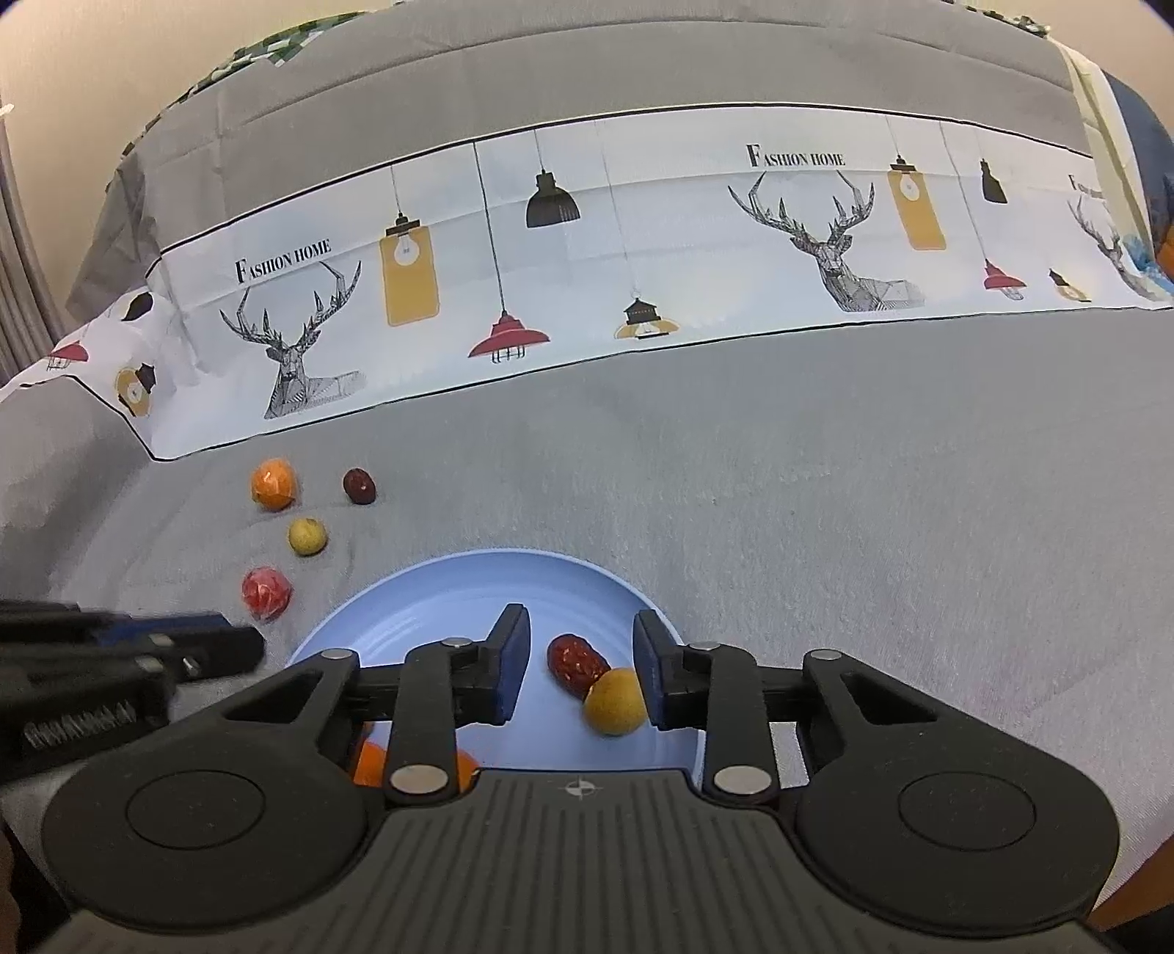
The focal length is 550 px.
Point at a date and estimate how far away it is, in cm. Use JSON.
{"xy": [577, 667], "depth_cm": 22.8}
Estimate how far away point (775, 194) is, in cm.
53.2
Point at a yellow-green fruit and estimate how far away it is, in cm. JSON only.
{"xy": [613, 710], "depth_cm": 20.3}
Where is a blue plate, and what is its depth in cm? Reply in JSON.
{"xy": [458, 594], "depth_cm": 27.8}
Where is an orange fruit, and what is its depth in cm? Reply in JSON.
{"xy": [275, 481], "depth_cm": 38.0}
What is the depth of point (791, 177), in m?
0.528
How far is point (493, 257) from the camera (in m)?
0.550
